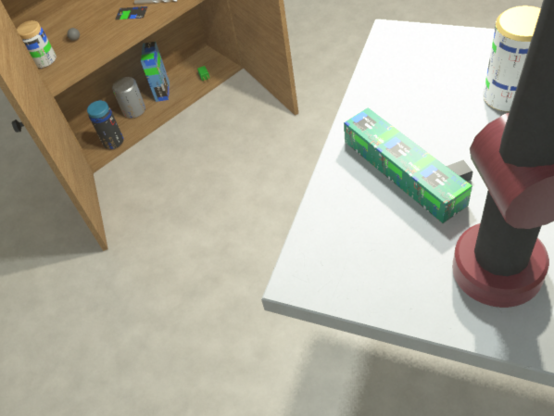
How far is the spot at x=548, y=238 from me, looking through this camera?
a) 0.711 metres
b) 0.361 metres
a)
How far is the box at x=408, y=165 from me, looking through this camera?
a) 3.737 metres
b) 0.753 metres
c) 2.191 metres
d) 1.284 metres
b)
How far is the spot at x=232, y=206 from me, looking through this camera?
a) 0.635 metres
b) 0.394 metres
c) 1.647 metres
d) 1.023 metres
c)
